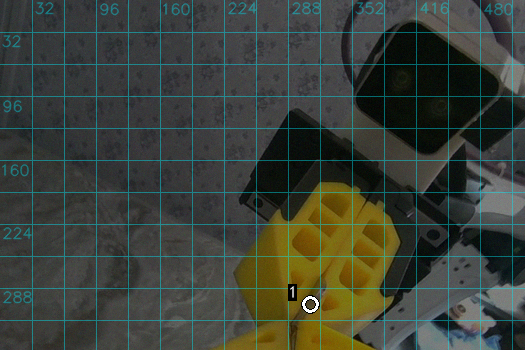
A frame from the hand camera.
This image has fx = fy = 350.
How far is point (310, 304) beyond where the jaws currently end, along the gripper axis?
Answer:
about 1.1 centimeters
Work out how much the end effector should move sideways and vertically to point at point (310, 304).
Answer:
right: 0.5 centimeters, up: 0.3 centimeters
